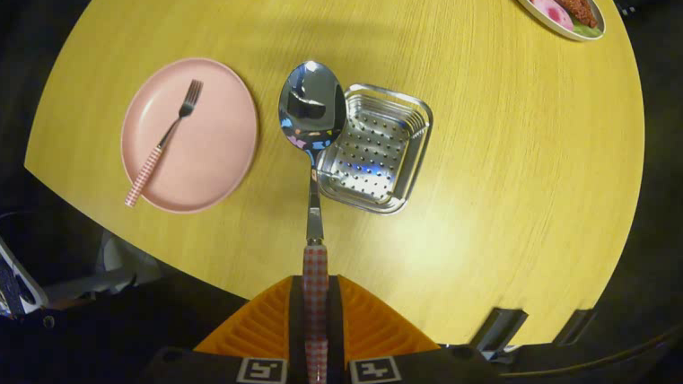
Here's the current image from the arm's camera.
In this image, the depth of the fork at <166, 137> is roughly 13 in.
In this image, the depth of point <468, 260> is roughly 12 in.
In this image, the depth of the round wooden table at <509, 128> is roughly 12 in.
